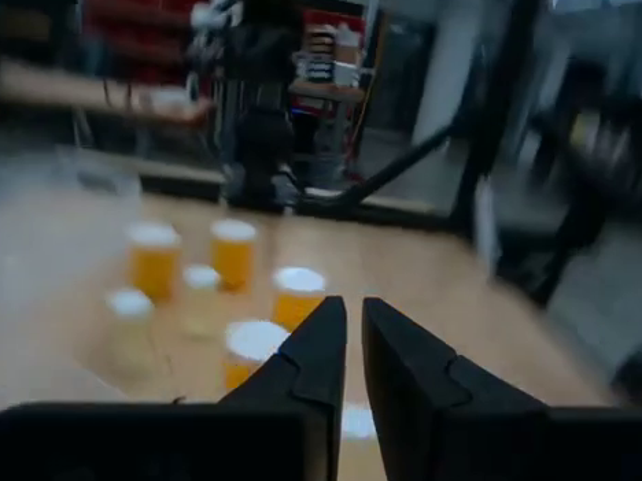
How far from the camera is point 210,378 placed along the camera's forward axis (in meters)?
0.349

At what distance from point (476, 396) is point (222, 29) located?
0.543m

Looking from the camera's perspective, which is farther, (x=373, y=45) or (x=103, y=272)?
(x=373, y=45)

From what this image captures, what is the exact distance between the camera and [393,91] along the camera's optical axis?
421.6 cm

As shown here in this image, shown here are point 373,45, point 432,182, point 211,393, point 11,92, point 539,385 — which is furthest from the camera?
point 373,45

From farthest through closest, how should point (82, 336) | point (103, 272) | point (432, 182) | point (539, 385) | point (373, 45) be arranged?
point (373, 45), point (432, 182), point (103, 272), point (539, 385), point (82, 336)

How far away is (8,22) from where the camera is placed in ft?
9.915

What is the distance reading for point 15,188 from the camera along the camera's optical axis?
1.812 feet

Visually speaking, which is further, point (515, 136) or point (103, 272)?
point (515, 136)

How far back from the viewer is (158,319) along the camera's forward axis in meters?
0.408

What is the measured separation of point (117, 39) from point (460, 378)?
12.553 feet

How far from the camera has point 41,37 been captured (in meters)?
3.092

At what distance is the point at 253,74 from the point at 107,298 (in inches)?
11.40

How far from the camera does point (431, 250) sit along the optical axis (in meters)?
0.723

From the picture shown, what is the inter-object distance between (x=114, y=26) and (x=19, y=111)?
95.3 cm

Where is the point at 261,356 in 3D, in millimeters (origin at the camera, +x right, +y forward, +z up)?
(-38, 283, -75)

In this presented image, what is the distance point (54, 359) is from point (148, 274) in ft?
0.374

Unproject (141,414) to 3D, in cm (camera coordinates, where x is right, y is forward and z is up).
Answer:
(-1.4, 3.5, -1.4)

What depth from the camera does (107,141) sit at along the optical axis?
311.8cm

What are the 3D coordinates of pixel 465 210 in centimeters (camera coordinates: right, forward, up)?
(25.3, 78.0, 5.3)

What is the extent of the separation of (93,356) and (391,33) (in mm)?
4291

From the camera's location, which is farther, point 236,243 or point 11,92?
point 11,92

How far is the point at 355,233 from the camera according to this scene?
731mm
